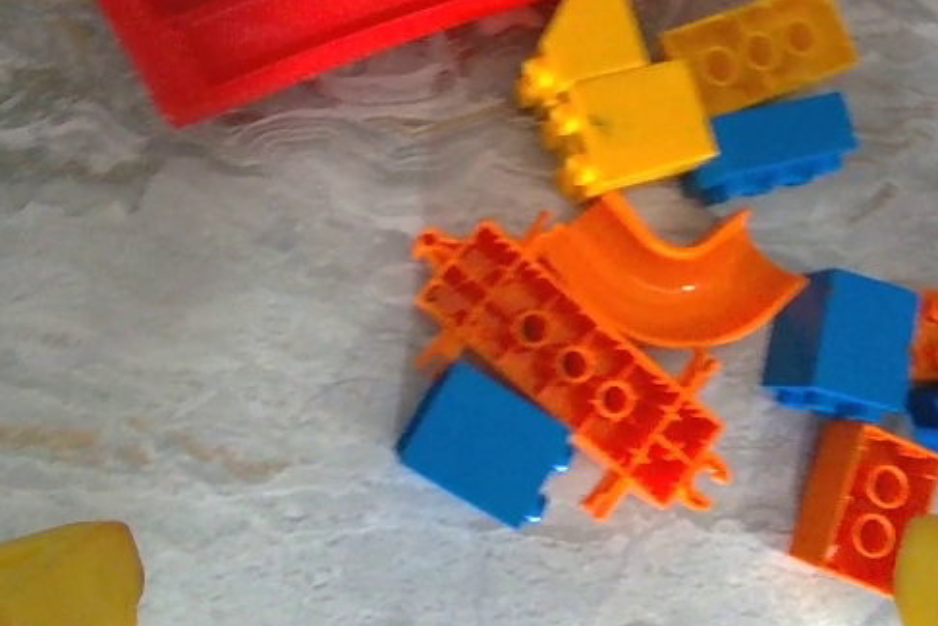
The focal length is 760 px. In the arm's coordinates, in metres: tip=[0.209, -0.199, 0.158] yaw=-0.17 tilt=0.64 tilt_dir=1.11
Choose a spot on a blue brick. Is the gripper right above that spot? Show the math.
Blue brick: at (485, 443)
Where the gripper would land: (427, 480)
Gap right in the image ~ 0.016 m
Gap up in the image ~ 0.009 m
Image right, in the arm's axes = (cos(yaw), sin(yaw)) = (cos(-0.17), sin(-0.17)) = (0.986, -0.169)
Image up, in the arm's axes = (-sin(yaw), cos(yaw)) = (0.169, 0.986)
Move = gap right * image right + gap up * image up = 0.016 * (0.986, -0.169) + 0.009 * (0.169, 0.986) = (0.017, 0.006) m
New position = tip + move = (0.209, -0.199) + (0.017, 0.006) = (0.226, -0.193) m
Length of the move = sqrt(0.017**2 + 0.006**2) = 0.018 m
Lined up (within 0.02 m)? 0.018 < 0.02, so yes
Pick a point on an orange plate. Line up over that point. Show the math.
Orange plate: at (572, 375)
Where the gripper would land: (427, 480)
Gap right in the image ~ 0.045 m
Gap up in the image ~ 0.028 m
Image right, in the arm's axes = (cos(yaw), sin(yaw)) = (cos(-0.17), sin(-0.17)) = (0.986, -0.169)
Image up, in the arm's axes = (-sin(yaw), cos(yaw)) = (0.169, 0.986)
Move = gap right * image right + gap up * image up = 0.045 * (0.986, -0.169) + 0.028 * (0.169, 0.986) = (0.049, 0.020) m
New position = tip + move = (0.209, -0.199) + (0.049, 0.020) = (0.258, -0.179) m
Length of the move = sqrt(0.049**2 + 0.020**2) = 0.053 m
Lined up already (within 0.02 m)? 0.053 >= 0.02, so no
